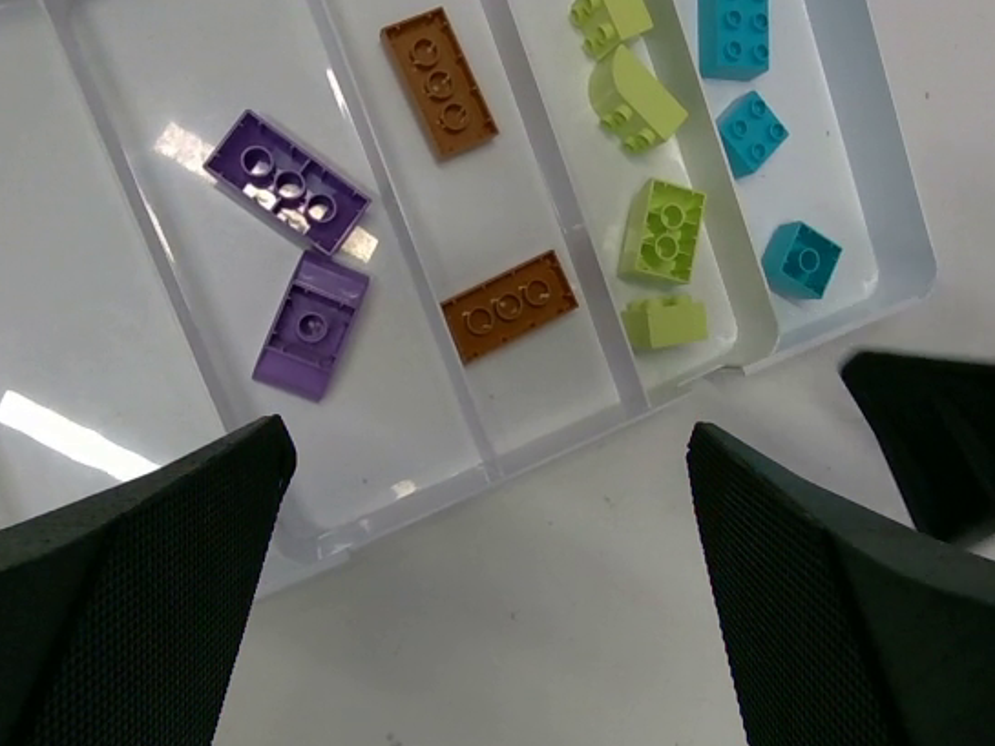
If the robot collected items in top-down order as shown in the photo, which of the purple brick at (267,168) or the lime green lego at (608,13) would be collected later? the purple brick
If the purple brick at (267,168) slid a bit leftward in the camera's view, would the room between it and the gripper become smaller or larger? larger
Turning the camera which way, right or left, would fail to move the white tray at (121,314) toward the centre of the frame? right
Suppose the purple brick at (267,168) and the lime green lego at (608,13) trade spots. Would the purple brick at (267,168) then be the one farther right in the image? yes
